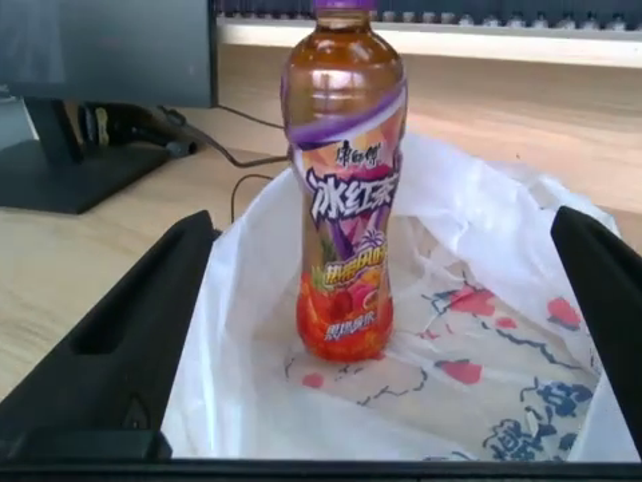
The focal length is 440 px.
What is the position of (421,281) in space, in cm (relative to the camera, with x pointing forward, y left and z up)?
(37.8, -8.8, -3.5)

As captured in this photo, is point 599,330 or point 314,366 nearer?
point 599,330

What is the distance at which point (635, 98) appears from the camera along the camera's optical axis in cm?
43.4

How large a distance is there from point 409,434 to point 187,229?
7.81 inches

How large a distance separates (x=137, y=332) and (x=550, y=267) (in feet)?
1.069

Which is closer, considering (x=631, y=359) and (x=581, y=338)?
(x=631, y=359)

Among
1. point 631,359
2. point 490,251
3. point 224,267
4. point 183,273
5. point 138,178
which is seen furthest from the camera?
point 138,178

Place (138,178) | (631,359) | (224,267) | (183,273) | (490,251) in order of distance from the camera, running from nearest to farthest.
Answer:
(631,359) → (183,273) → (224,267) → (490,251) → (138,178)

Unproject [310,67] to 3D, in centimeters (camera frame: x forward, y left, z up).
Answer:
(21.6, 0.4, 8.4)

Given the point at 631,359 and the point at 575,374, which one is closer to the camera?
the point at 631,359

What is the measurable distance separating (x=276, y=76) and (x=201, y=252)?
53.7 cm

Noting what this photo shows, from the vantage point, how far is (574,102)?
1.513ft

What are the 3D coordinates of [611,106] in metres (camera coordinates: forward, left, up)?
(0.447, -0.309, 0.143)

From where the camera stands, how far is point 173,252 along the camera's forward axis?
10.5 centimetres

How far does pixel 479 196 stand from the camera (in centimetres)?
38.3

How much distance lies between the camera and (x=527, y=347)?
0.310 m

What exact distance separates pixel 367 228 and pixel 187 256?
15.7 cm

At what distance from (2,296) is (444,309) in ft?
1.221

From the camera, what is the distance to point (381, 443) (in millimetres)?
246

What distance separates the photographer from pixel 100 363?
0.077 meters

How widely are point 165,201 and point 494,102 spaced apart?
407mm

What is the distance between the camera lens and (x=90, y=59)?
518 mm

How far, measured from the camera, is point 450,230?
38.9 centimetres
